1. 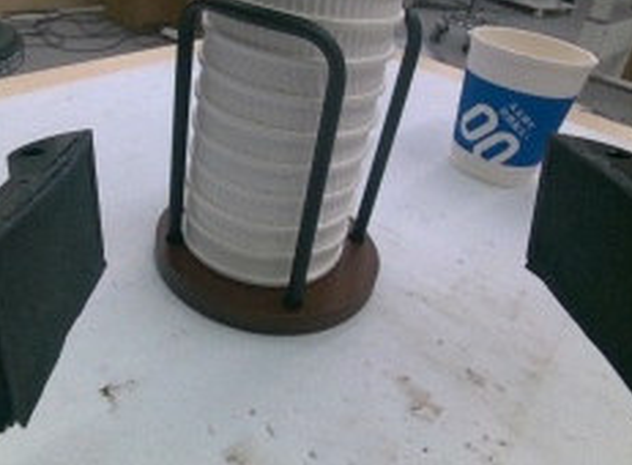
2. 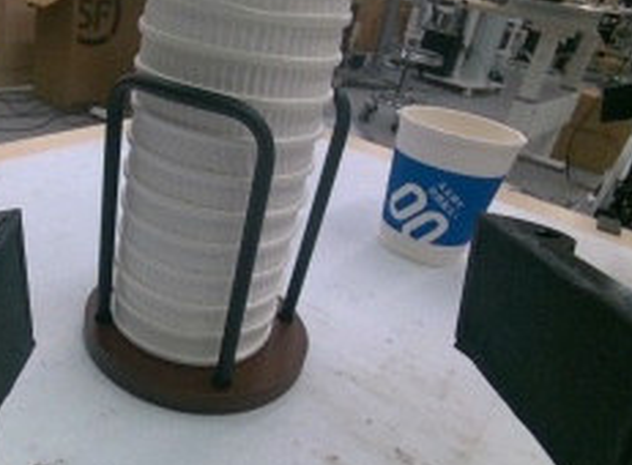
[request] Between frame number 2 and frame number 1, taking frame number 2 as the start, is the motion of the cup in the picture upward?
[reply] yes
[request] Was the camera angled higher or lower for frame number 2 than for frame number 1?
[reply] higher
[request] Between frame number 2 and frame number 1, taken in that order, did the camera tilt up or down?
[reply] down
